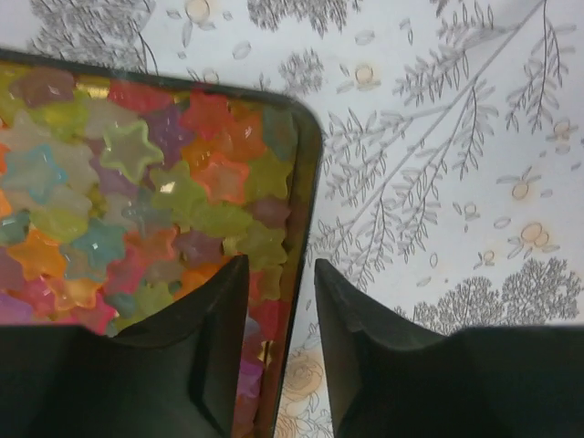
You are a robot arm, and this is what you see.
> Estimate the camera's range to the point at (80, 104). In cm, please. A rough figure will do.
14 centimetres
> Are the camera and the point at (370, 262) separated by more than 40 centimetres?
no
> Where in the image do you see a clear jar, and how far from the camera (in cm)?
not in this picture
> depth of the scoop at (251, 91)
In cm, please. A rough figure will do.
no scoop in view
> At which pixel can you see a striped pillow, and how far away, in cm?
not in this picture
